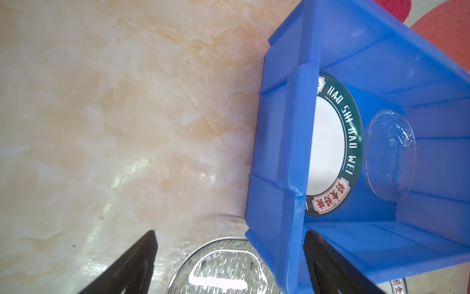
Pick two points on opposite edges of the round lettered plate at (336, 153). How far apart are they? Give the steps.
Actual size ≈ 17.3 cm
Edge pixels: (330, 212), (344, 86)
Size in pixels = √((344 − 330)² + (212 − 86)²) = 127 px
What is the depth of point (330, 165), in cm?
24.8
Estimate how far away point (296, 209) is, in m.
0.12
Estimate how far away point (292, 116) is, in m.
0.12
